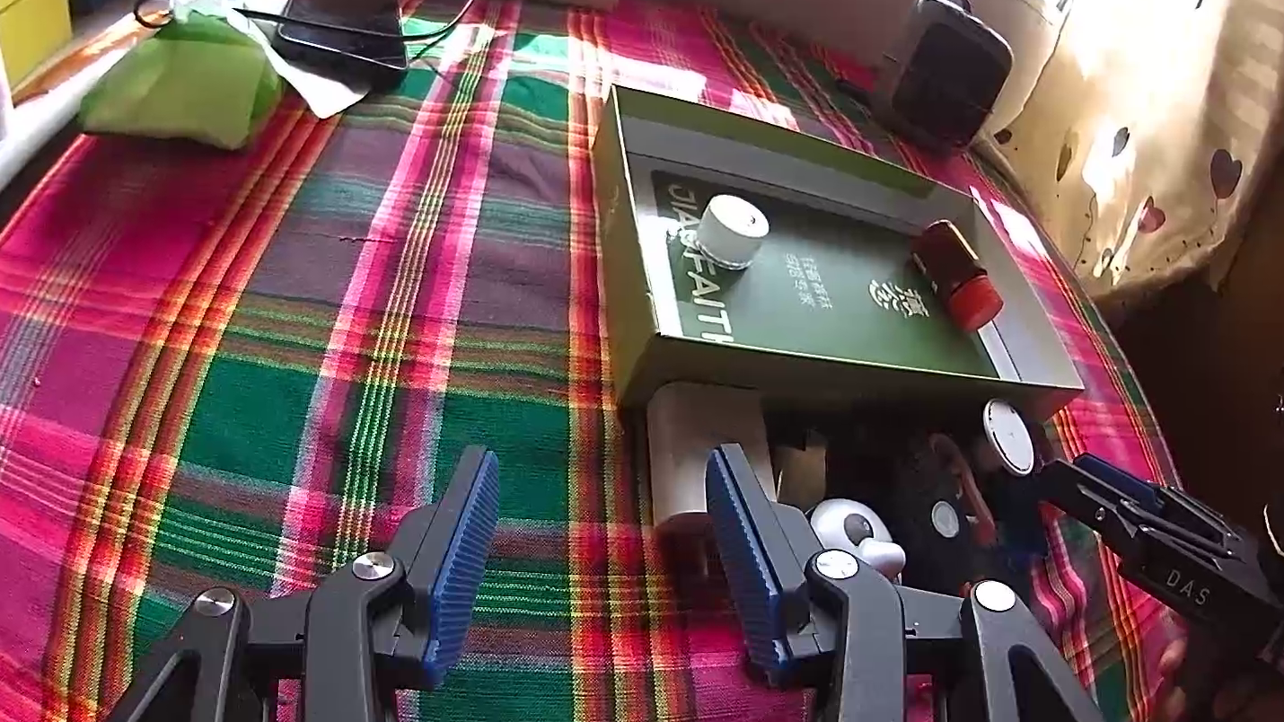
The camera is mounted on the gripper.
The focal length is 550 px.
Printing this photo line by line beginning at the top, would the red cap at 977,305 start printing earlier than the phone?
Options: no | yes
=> no
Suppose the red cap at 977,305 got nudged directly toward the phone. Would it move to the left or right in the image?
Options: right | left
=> left
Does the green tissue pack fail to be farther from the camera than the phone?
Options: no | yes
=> yes
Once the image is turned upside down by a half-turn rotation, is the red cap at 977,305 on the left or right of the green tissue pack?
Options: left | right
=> left
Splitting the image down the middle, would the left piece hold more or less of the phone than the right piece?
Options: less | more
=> more
